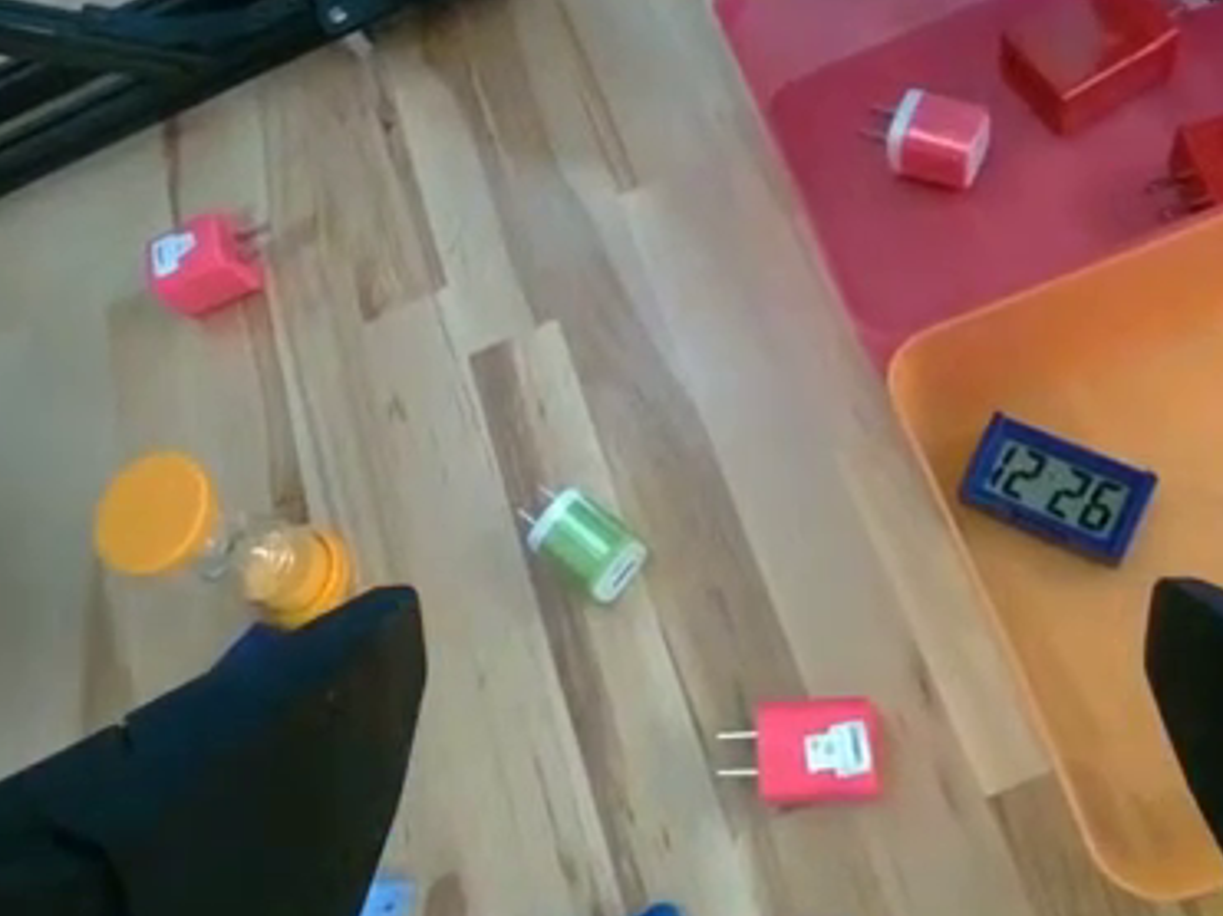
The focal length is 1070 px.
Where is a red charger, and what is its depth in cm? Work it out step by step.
Location: (812, 766)
Edges: (799, 700), (799, 805)
Size in the image = 805 - 700 = 105 px
True size ≈ 3.3 cm
Distance from the camera = focal length · true size / size in the image = 1070 · 3.3 / 105 = 33.6 cm
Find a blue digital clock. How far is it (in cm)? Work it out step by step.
Location: (1049, 486)
Edges: (972, 455), (1138, 521)
Size in the image = √((1138 - 972)² + (521 - 455)²) = 179 px
True size ≈ 6.1 cm
Distance from the camera = focal length · true size / size in the image = 1070 · 6.1 / 179 = 36.5 cm
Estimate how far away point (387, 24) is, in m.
0.568
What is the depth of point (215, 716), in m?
0.075
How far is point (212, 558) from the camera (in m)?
0.396
